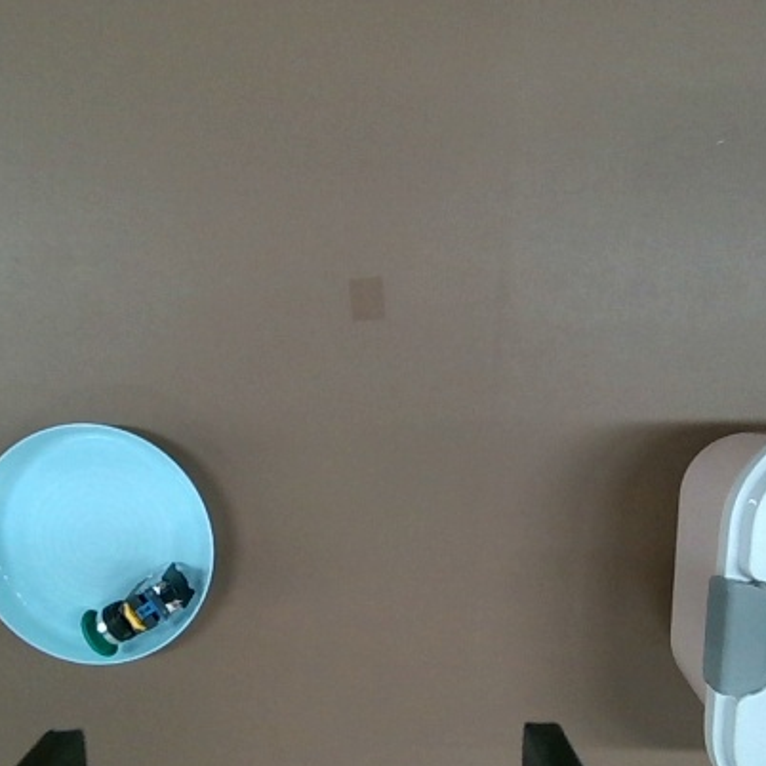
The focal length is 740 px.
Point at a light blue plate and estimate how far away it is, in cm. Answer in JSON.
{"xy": [86, 509], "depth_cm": 56.1}
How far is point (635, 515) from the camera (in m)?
0.55
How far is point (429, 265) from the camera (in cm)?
52.5
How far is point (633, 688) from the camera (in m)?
0.57
